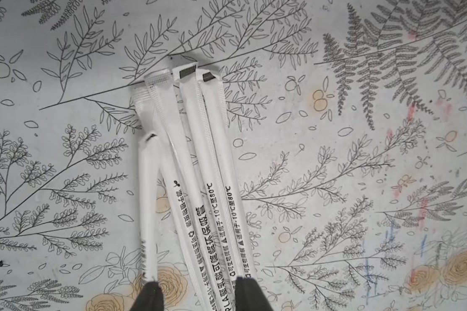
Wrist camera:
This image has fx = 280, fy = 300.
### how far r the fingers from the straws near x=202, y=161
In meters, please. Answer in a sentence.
The separation between the fingertips and the straws near x=202, y=161 measures 0.084 m.

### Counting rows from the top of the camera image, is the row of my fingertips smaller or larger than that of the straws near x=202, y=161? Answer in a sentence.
The row number is larger for the fingertips.

